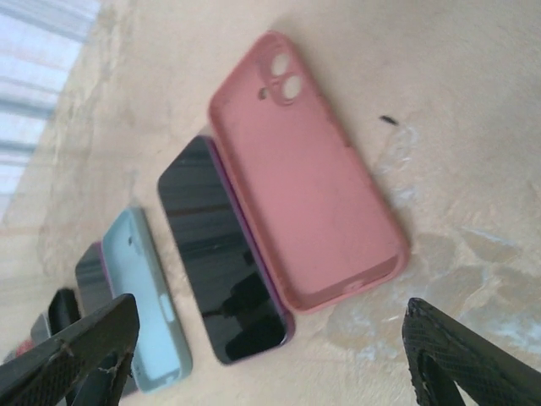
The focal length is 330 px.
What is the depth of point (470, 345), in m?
0.067
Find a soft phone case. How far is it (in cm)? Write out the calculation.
Pixel: (162, 357)
Opposite edges: (114, 222), (168, 384)
Span in pixels = √((168 - 114)² + (384 - 222)²) = 171 px
True span ≈ 15.1 cm
Distance from the camera = focal length × true span / span in pixels = 330 × 15.1 / 171 = 29.1 cm
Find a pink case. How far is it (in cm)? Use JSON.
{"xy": [330, 238], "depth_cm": 17.6}
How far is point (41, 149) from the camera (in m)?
0.473
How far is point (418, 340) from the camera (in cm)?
8.5
